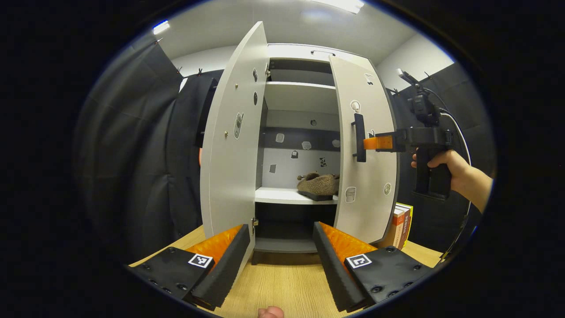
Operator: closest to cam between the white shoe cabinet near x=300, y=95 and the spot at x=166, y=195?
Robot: The white shoe cabinet near x=300, y=95
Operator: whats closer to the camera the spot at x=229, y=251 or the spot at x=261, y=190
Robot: The spot at x=229, y=251
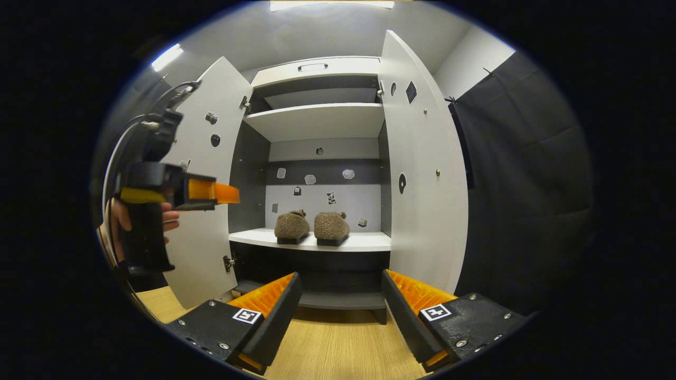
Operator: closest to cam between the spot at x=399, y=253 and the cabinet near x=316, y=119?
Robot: The spot at x=399, y=253
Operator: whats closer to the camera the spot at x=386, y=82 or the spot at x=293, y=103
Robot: The spot at x=386, y=82
